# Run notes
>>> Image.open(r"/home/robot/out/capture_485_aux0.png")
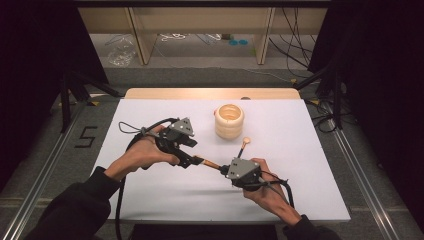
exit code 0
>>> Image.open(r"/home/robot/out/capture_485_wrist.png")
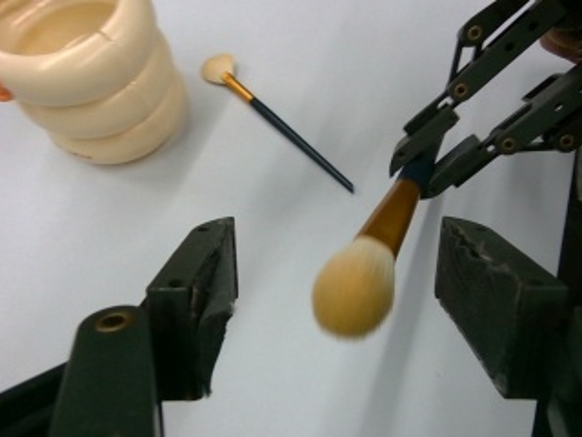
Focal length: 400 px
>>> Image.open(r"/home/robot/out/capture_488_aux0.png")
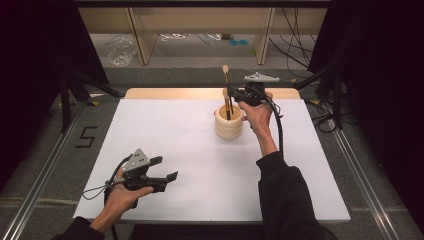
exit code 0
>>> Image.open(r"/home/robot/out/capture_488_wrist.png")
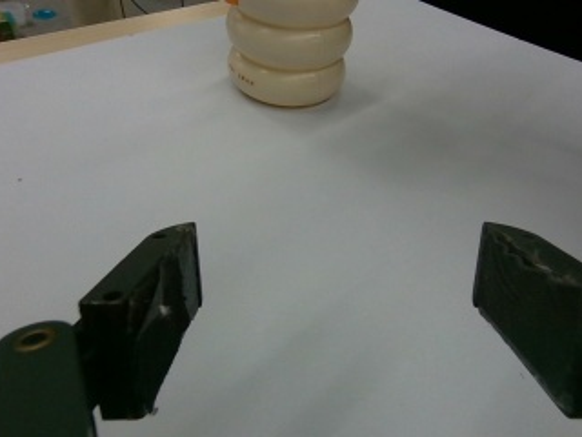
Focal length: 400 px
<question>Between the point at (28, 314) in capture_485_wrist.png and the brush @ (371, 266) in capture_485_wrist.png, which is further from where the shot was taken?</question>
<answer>Probably the point at (28, 314) in capture_485_wrist.png.</answer>
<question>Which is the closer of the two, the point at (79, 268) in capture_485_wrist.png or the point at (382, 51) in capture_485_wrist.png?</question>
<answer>I'd say the point at (79, 268) in capture_485_wrist.png.</answer>
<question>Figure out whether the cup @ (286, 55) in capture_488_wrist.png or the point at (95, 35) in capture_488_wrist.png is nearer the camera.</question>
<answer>Pretty sure it's the cup @ (286, 55) in capture_488_wrist.png.</answer>
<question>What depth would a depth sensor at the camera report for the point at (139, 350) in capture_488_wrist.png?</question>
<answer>70 mm, roughly.</answer>
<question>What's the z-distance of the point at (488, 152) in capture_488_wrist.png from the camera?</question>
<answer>Looks like 318 mm.</answer>
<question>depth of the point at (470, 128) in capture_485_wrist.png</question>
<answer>294 mm.</answer>
